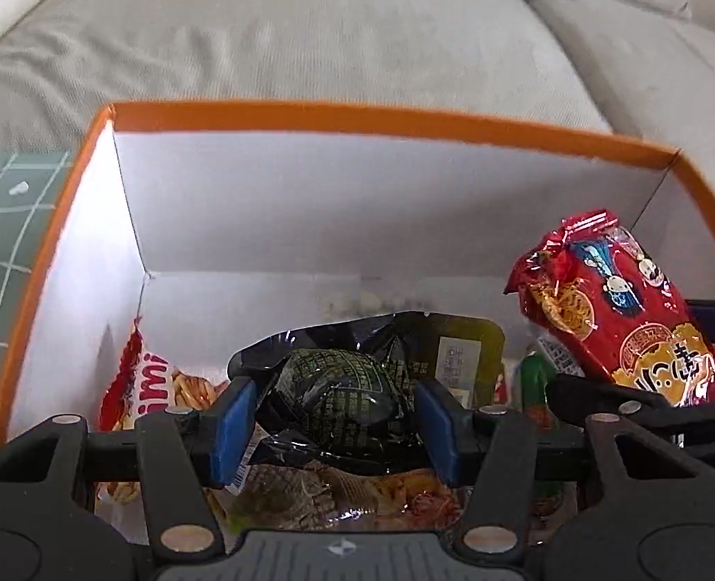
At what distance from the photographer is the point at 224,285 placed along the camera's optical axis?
275 millimetres

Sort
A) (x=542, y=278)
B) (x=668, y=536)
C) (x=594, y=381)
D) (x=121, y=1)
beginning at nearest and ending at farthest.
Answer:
(x=668, y=536), (x=594, y=381), (x=542, y=278), (x=121, y=1)

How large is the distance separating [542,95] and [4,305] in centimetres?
49.4

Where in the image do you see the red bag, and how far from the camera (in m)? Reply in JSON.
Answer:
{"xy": [622, 311], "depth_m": 0.174}

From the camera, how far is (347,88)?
0.414 m

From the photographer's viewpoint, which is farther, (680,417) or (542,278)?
(542,278)

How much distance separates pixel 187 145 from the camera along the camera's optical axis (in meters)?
0.206

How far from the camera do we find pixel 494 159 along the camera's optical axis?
0.763 feet

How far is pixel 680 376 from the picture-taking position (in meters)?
0.162

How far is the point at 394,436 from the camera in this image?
0.139m

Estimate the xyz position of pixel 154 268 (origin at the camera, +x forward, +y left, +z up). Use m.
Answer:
(0.269, 0.112, 0.012)

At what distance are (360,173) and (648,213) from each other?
17.3 centimetres

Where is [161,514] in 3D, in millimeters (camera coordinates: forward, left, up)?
(66, 28, -33)

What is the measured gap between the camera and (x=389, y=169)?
23.2cm

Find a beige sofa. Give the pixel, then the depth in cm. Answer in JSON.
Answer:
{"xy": [269, 27], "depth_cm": 45.5}

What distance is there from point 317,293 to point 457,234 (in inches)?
3.24

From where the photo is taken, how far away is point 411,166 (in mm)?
232

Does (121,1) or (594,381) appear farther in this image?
(121,1)

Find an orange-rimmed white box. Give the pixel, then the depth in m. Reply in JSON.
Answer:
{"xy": [373, 121], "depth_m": 0.211}

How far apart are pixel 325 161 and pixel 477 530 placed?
0.186 metres
